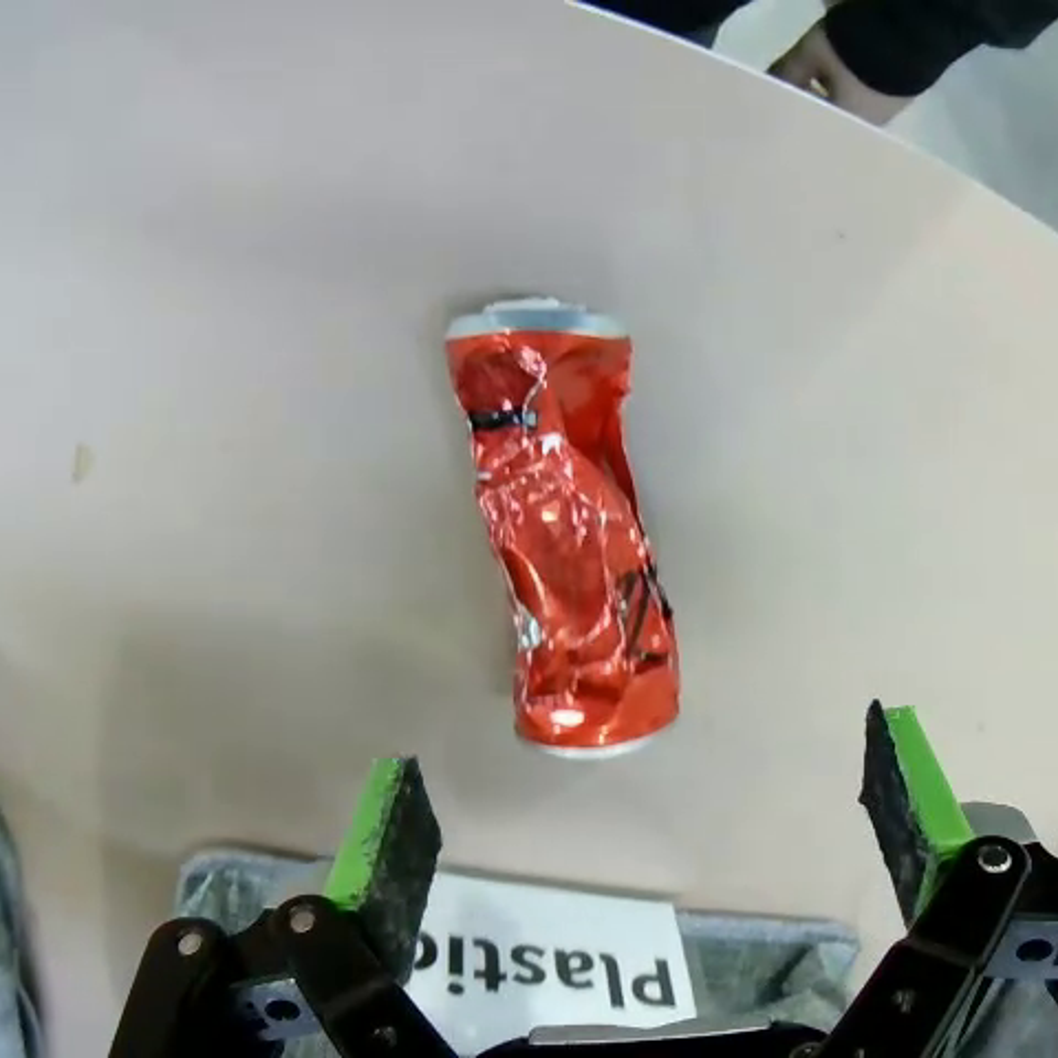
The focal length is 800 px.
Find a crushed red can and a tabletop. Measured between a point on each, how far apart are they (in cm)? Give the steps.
Crushed red can: pixel (560, 563), depth ≈ 21.9 cm
Tabletop: pixel (157, 331), depth ≈ 21.5 cm
Offset across the image ≈ 14.4 cm
Depth offset = 21.9 − 21.5 = 0.4 cm
Distance = √(offset across the image² + depth offset²) = √(14.4² + 0.4²) = 14.4 cm
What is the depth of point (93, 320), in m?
0.209
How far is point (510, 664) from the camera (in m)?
0.259
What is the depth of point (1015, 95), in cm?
114.0
